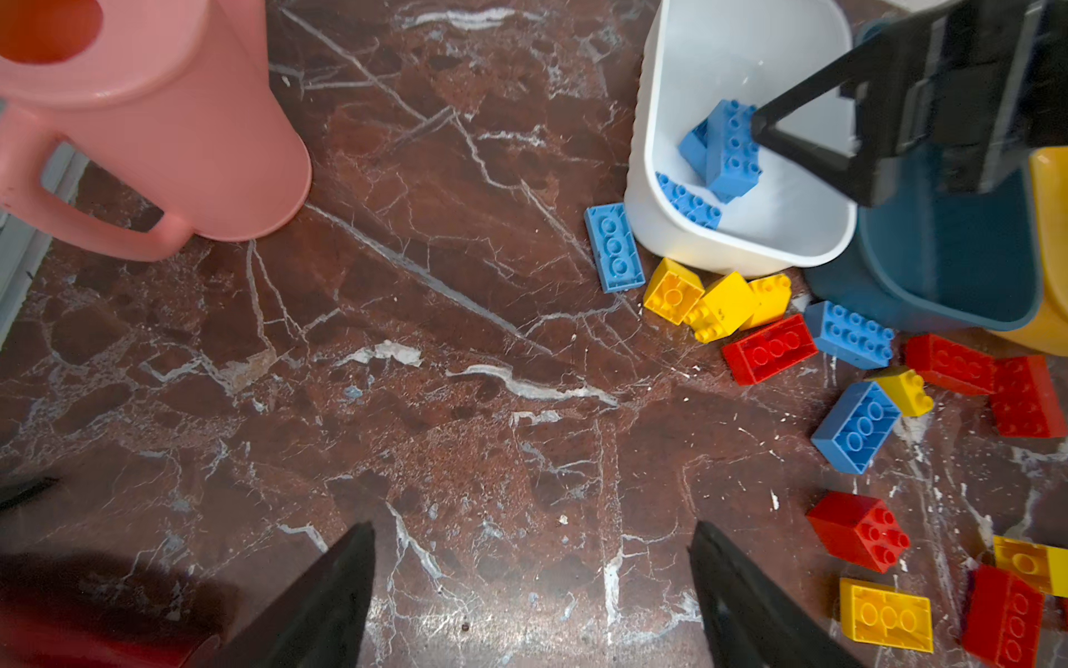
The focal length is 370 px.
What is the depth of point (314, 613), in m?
0.07
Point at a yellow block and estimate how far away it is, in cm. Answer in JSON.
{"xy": [673, 293], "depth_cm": 28.3}
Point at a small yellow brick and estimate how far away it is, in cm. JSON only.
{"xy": [769, 288], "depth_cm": 28.5}
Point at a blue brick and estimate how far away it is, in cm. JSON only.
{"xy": [851, 435], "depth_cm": 28.8}
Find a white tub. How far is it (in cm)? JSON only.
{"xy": [732, 49], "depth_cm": 36.1}
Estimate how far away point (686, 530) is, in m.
0.27
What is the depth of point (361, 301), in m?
0.26
